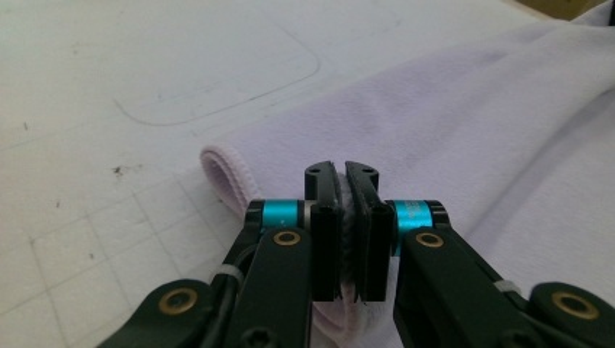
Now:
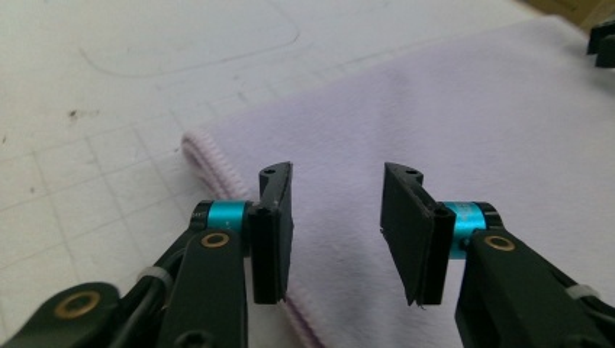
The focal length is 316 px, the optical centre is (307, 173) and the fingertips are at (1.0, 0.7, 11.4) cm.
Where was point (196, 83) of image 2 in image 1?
[229, 125]
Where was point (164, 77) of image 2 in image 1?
[198, 122]
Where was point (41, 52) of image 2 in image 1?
[79, 108]
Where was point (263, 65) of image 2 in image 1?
[290, 100]
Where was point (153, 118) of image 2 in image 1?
[193, 167]
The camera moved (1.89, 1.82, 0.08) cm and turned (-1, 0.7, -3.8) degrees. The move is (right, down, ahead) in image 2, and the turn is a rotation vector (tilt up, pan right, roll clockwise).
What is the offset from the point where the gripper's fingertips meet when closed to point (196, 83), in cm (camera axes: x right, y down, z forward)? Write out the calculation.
Same point in image 1: (229, 125)
Lens distortion: small
Without the rotation = (229, 125) rotated by (1, -0.7, 3.8) degrees = (228, 114)
Parallax in x = 228 - 196 = 32 px
Pixels from centre = 228 - 307 = -79 px
Depth = (focal length * move right - pixels from centre * move ahead) / parallax = (316 * 1.89 - (-79) * 0.08) / 32 = (597.24 - (-6.32)) / 32 = 603.56 / 32 = 18.9 cm
Right of the camera = (x - centre x) * depth / focal length = (196 - 307) * 18.9 / 316 = -6.6 cm
Down from the camera = (y - centre y) * depth / focal length = (83 - 173) * 18.9 / 316 = -5.4 cm
Offset = (right, down, depth) - fingertips = (-6.6, -5.4, 18.9) - (1.0, 0.7, 11.4) = (-7.6, -6.1, 7.5) cm
Between the fingers? no
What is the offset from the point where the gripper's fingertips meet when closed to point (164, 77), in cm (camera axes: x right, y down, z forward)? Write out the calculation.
Same point in image 1: (198, 122)
Lens distortion: small
Without the rotation = (198, 122) rotated by (1, -0.7, 3.8) degrees = (197, 109)
Parallax in x = 197 - 164 = 33 px
Pixels from centre = 197 - 307 = -110 px
Depth = (focal length * move right - pixels from centre * move ahead) / parallax = (316 * 1.89 - (-110) * 0.08) / 33 = (597.24 - (-8.8)) / 33 = 606.04 / 33 = 18.4 cm
Right of the camera = (x - centre x) * depth / focal length = (164 - 307) * 18.4 / 316 = -8.3 cm
Down from the camera = (y - centre y) * depth / focal length = (77 - 173) * 18.4 / 316 = -5.6 cm
Offset = (right, down, depth) - fingertips = (-8.3, -5.6, 18.4) - (1.0, 0.7, 11.4) = (-9.3, -6.3, 7.0) cm
Between the fingers? no
